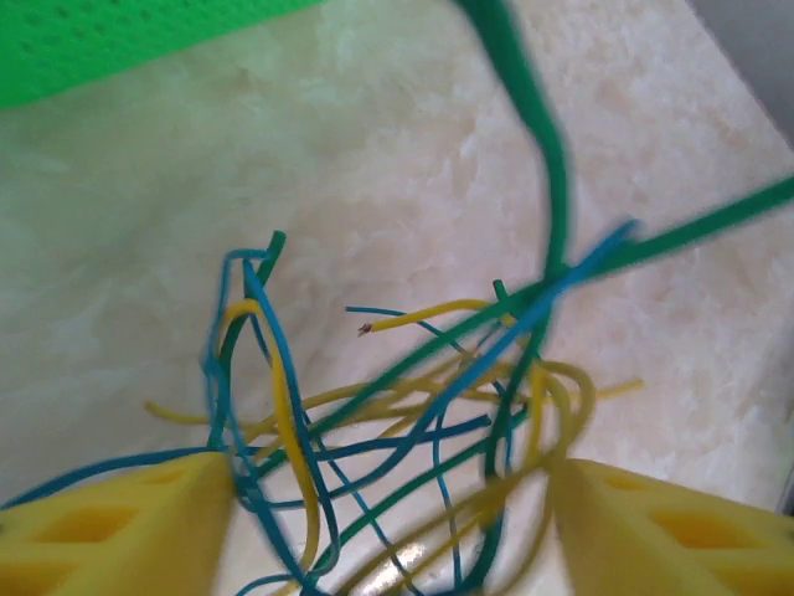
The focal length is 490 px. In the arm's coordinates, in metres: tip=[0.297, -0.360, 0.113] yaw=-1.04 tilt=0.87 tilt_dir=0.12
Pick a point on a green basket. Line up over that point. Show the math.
Green basket: pixel (58, 44)
Going straight down, the gripper lands at: (276, 470)
Offset right in the picture ≈ -0.085 m
Offset up in the picture ≈ 0.120 m
Picture right, in the arm's axes = (cos(yaw), sin(yaw)) = (cos(-1.04), sin(-1.04)) = (0.506, -0.862)
Picture up, in the arm's axes = (-sin(yaw), cos(yaw)) = (0.862, 0.506)
Move = offset right × picture right + offset up × picture up = -0.085 × (0.506, -0.862) + 0.120 × (0.862, 0.506) = (0.060, 0.134) m
New position = tip + move = (0.297, -0.360) + (0.060, 0.134) = (0.357, -0.226) m
Distance to move = √(0.060² + 0.134²) = 0.147 m
Already lined up (within 0.02 m)? 0.147 ≥ 0.02, so no
